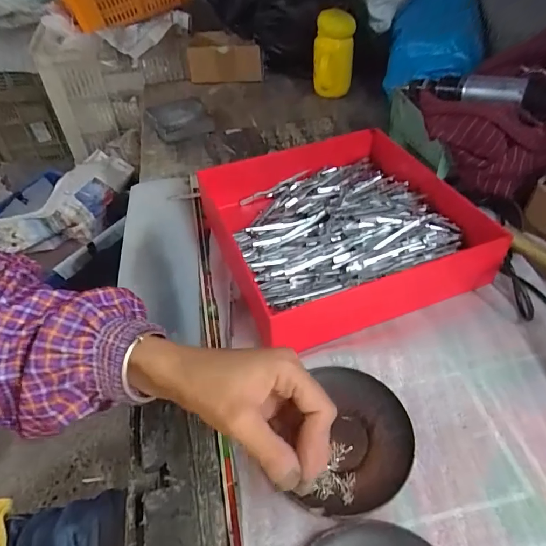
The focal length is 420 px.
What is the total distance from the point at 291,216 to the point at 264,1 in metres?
0.555

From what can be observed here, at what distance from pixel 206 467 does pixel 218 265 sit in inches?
8.87

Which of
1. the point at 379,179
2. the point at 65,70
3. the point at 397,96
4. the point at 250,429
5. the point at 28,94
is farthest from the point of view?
the point at 28,94

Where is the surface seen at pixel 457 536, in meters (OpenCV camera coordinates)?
(0.129, 0.185, 0.292)

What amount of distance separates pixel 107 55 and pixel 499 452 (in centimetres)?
130.1

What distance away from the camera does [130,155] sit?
1.190 m

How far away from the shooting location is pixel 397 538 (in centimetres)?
28.0

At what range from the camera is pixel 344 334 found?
16.24 inches

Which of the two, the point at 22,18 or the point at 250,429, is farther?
the point at 22,18

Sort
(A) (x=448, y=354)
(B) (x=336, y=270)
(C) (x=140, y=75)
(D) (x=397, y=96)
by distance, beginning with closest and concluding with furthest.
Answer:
(A) (x=448, y=354), (B) (x=336, y=270), (D) (x=397, y=96), (C) (x=140, y=75)

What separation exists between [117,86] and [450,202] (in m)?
1.193

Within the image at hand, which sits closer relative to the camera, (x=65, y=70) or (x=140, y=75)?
(x=65, y=70)

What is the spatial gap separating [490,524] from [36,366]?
33.9cm

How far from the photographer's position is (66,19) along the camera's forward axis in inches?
48.49

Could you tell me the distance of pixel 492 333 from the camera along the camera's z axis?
40.9 centimetres

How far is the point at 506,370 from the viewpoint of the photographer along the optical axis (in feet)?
1.253

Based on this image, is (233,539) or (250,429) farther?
(233,539)

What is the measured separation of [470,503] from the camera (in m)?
0.307

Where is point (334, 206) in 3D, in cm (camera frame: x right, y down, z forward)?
(7.6, -8.2, 51.3)

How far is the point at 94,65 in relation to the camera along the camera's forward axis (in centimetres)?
111.9

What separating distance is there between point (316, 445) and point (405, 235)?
0.280 m

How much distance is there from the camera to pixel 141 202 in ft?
1.943

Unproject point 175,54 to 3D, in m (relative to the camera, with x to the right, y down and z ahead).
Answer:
(-0.268, -0.601, 1.147)
